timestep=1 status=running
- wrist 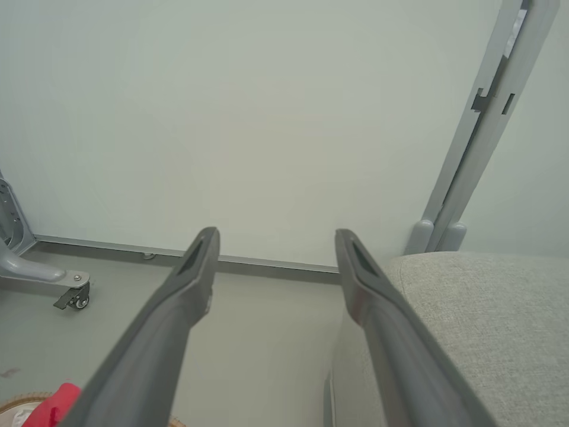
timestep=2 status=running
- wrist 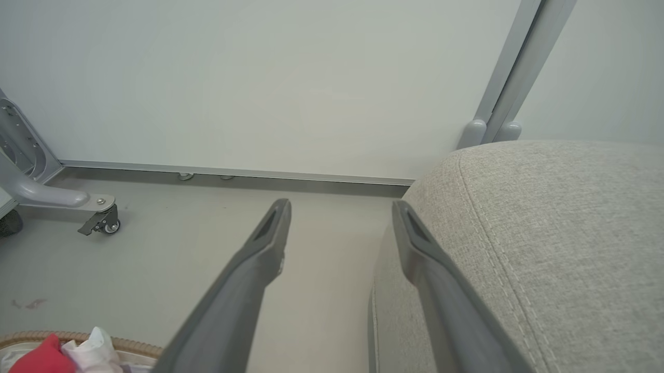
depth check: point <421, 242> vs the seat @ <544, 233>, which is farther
The seat @ <544, 233>

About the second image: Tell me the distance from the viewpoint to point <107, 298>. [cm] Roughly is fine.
Approx. 44 cm

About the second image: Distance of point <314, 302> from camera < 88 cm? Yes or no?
Yes

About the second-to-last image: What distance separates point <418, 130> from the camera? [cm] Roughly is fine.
Approx. 54 cm

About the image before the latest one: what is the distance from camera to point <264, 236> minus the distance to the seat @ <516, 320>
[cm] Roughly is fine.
Approx. 41 cm

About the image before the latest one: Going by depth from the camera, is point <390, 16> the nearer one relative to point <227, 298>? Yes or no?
Yes

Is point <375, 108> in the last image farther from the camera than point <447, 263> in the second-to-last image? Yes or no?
Yes

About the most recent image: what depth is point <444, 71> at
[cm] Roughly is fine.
Approx. 43 cm

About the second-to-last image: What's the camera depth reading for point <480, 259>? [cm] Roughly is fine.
Approx. 36 cm

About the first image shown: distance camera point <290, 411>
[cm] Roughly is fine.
Approx. 51 cm

